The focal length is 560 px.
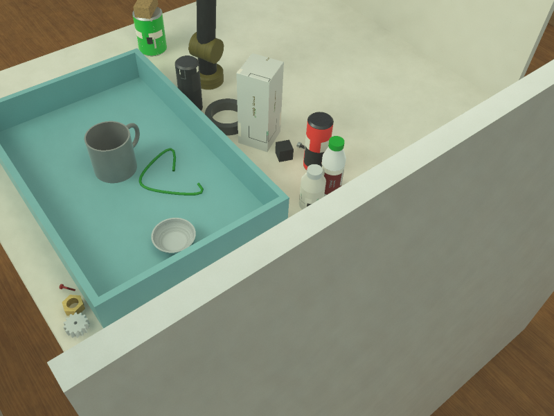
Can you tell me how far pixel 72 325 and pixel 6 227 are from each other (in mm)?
284

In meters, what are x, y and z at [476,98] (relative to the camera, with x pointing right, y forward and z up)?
(0.502, 1.395, 0.276)

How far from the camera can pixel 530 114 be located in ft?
1.52

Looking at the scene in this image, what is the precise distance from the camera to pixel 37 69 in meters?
1.41

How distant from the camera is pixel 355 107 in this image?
135.6cm

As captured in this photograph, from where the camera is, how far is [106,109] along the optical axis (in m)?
1.31

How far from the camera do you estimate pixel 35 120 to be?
1.28m

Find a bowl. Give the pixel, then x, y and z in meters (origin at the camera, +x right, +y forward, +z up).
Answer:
(173, 235), at (-0.201, 1.076, -0.053)

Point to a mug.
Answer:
(116, 159)

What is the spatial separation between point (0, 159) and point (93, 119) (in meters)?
0.23

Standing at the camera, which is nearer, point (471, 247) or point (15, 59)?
point (471, 247)

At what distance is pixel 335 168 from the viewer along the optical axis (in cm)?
108.6

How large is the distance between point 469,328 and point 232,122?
0.69 meters

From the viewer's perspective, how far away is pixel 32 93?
1.25 m

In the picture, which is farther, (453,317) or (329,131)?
(329,131)

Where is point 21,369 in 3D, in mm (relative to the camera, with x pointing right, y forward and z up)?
(-733, 1596, -463)

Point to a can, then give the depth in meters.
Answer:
(151, 34), 1.410 meters

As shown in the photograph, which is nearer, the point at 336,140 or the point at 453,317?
the point at 453,317

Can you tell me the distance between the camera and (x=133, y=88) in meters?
1.37

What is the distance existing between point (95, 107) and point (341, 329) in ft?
3.33
